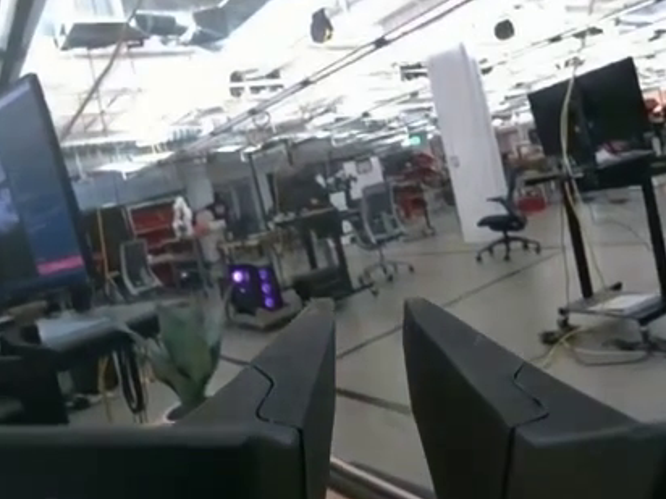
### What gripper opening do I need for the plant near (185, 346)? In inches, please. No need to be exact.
4 inches.

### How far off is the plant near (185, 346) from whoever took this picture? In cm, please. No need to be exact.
72 centimetres.

